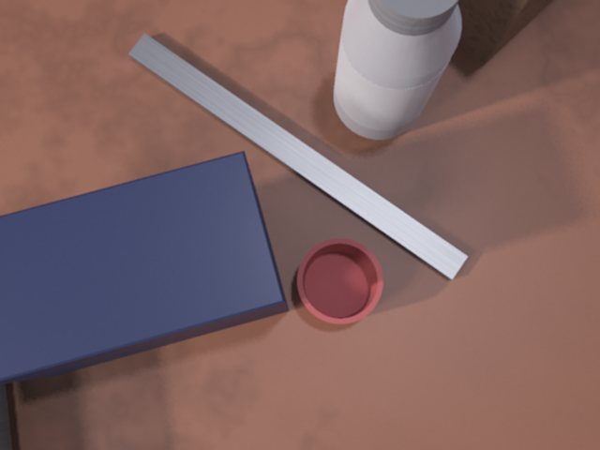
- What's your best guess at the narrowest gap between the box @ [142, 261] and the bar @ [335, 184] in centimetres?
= 2.0
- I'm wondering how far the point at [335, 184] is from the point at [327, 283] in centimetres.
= 4.5
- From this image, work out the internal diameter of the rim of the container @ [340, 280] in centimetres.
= 3.2
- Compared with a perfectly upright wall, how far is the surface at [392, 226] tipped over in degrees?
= 90
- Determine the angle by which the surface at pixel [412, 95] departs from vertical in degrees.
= 0
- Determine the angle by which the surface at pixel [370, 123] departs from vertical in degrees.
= 0
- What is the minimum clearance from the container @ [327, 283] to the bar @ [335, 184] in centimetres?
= 1.4
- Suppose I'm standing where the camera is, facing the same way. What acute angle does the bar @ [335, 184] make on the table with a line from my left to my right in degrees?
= 35
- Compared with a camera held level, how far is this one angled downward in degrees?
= 81
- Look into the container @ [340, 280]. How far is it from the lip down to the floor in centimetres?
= 2.0
